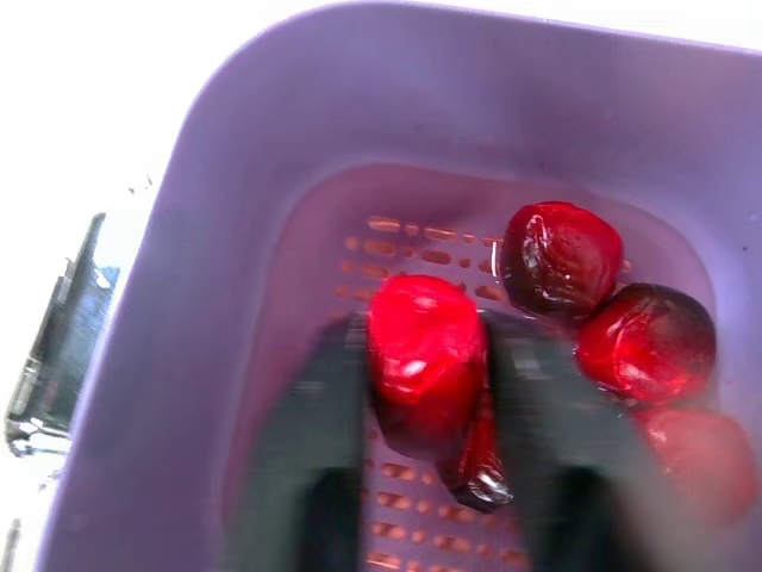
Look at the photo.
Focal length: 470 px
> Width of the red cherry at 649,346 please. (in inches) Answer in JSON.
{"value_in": 1.3}
